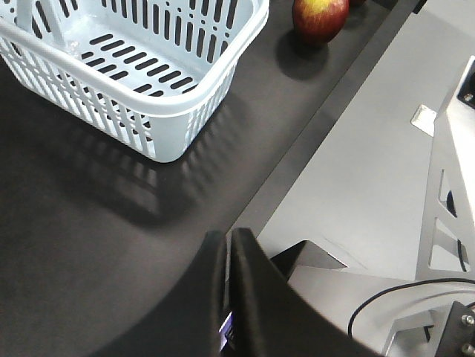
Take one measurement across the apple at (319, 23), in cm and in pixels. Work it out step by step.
True size ≈ 6.8 cm
Edges: (293, 23), (344, 23)
Size in pixels = 344 - 293 = 51 px
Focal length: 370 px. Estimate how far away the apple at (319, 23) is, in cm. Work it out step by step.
Distance from the camera = focal length · true size / size in pixels = 370 · 6.8 / 51 = 49.3 cm
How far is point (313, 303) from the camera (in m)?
0.688
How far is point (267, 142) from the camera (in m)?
0.451
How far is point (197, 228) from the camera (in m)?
0.386
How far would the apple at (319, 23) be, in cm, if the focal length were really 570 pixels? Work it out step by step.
Distance from the camera = focal length · true size / size in pixels = 570 · 6.8 / 51 = 76.0 cm
